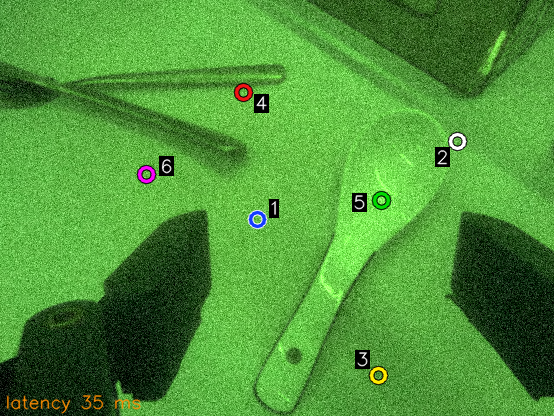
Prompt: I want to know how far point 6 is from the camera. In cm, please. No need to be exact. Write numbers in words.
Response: nineteen centimetres

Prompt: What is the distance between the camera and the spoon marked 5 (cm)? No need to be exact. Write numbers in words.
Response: seventeen centimetres

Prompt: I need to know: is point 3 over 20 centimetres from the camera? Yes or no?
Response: no

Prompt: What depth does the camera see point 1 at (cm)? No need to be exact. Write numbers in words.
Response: seventeen centimetres

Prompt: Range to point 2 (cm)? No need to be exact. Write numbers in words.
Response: eighteen centimetres

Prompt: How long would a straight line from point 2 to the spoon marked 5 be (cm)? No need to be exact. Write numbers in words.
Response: five centimetres

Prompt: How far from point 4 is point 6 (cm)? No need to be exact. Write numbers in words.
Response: seven centimetres

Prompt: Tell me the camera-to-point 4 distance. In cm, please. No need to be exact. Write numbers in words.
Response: twenty-one centimetres

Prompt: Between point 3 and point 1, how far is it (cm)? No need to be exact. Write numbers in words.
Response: eight centimetres

